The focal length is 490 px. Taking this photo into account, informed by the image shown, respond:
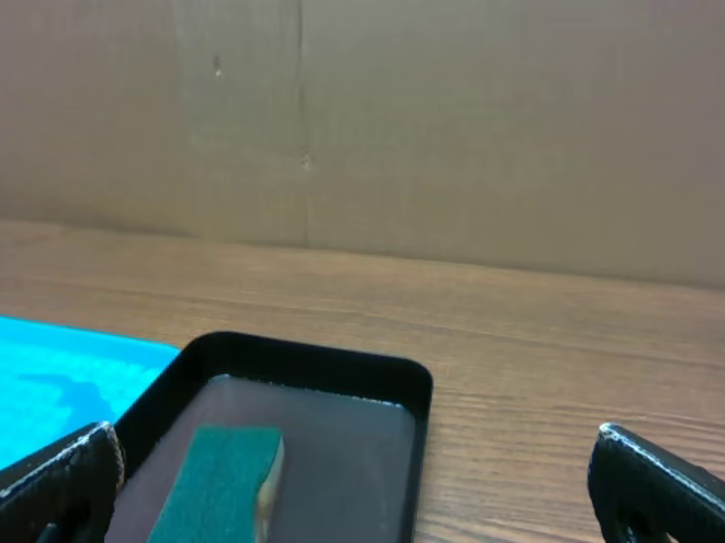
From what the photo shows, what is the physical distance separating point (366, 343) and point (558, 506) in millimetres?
209

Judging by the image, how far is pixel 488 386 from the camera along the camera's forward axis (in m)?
0.402

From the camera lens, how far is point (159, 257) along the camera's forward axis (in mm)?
615

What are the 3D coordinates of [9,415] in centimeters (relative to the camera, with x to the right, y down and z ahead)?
(-25.6, 10.5, 34.8)

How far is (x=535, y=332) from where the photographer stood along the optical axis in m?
0.482

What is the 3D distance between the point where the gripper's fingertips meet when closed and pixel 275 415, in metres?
0.279

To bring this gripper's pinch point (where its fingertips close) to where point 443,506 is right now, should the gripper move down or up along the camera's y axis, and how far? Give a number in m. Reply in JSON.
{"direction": "down", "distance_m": 0.108}

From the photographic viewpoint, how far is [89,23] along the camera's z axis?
0.572 m

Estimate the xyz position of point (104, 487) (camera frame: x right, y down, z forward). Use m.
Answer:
(-0.048, 0.040, 0.090)

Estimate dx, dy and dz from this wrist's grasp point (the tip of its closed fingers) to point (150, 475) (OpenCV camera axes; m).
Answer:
(-0.131, 0.094, 0.208)

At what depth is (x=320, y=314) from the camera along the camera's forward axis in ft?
1.639

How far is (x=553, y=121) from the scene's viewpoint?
0.530 m

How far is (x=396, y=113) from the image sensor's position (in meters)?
0.556

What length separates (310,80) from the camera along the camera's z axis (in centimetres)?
55.5

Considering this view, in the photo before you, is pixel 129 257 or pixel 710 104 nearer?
pixel 710 104

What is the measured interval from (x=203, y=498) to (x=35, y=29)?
624 millimetres

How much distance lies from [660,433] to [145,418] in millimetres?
362

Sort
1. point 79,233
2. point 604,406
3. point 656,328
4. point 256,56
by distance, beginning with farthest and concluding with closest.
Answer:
point 79,233 → point 256,56 → point 656,328 → point 604,406

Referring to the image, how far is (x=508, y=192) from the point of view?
0.574 meters

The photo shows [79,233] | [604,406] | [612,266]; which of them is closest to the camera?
[604,406]

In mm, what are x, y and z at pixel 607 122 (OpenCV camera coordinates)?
(260, -158, 522)

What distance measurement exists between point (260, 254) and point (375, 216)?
0.155 metres

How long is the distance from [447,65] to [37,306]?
498mm

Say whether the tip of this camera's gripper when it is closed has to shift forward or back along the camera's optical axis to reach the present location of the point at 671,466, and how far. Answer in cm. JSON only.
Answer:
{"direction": "back", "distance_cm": 2.1}

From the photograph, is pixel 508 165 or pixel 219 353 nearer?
pixel 219 353

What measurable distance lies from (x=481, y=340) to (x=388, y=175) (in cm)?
23.5

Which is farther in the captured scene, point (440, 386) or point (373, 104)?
point (373, 104)
